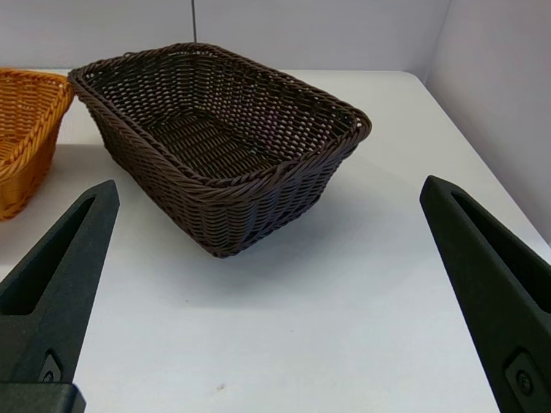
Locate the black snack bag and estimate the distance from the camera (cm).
not found
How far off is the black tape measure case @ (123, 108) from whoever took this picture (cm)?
not visible
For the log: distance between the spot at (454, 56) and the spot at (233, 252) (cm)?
about 50.7cm
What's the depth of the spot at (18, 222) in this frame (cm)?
about 37.1cm
